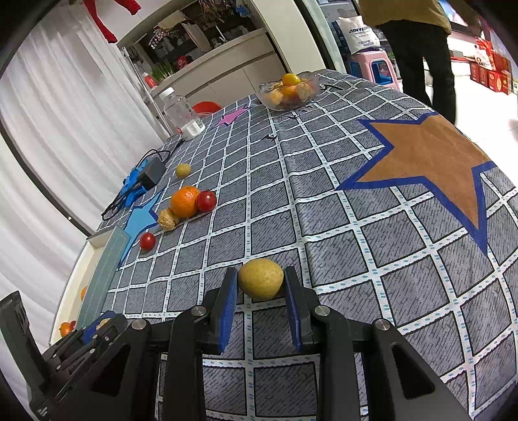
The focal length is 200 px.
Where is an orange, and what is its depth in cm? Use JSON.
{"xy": [182, 203], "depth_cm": 21.3}
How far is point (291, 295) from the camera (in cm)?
8.9
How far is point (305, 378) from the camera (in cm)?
8.1
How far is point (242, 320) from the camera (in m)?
0.121
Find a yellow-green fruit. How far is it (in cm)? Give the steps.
Pixel: (259, 278)
Opposite edges: (240, 268), (280, 288)
Apparent size = sqrt((280 - 240)^2 + (288 - 268)^2) = 45 px
Actual size ≈ 2.6 cm
Depth = focal length * actual size / apparent size = 200 * 2.6 / 45 = 11.6 cm
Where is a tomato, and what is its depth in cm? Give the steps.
Pixel: (206, 200)
Opposite edges: (206, 190), (206, 211)
Apparent size = 211 - 190 = 21 px
Actual size ≈ 2.3 cm
Depth = focal length * actual size / apparent size = 200 * 2.3 / 21 = 21.9 cm
